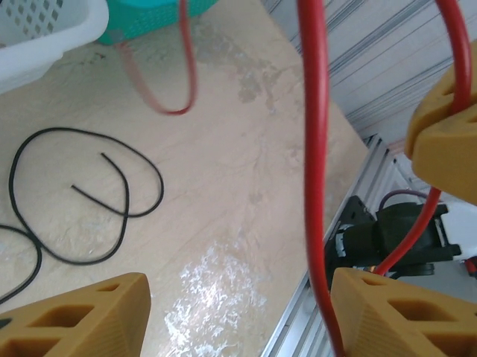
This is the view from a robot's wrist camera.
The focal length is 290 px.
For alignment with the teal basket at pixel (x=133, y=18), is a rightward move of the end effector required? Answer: no
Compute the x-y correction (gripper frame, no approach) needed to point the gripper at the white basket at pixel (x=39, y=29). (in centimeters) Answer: left: 18.2 centimeters, up: 7.8 centimeters
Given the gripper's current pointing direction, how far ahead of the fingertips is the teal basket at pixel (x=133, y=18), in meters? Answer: about 0.253 meters
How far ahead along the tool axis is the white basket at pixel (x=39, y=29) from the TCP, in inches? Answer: about 8.8 inches
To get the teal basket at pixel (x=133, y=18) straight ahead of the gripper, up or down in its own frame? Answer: up
